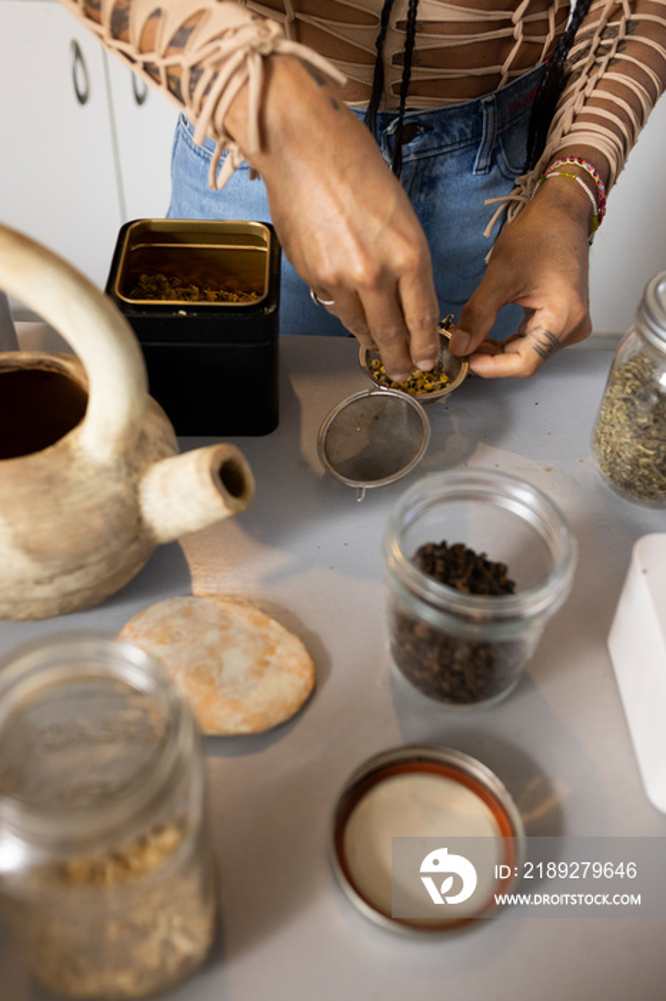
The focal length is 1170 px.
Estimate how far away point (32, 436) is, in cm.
53.0
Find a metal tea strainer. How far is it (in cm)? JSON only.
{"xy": [373, 438], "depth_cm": 61.5}
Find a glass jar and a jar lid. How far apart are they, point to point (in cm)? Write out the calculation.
Glass jar: at (455, 609), depth ~ 47.7 cm
Jar lid: at (426, 840), depth ~ 47.6 cm
Difference across the image ~ 9.4 cm
Depth difference = 47.7 - 47.6 = 0.1 cm
Total distance = sqrt(difference across the image**2 + depth difference**2) = sqrt(9.4**2 + 0.1**2) = 9.4 cm
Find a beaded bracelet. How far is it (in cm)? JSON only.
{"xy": [585, 189], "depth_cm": 64.9}
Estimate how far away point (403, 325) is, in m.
0.573
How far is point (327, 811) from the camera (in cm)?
48.6
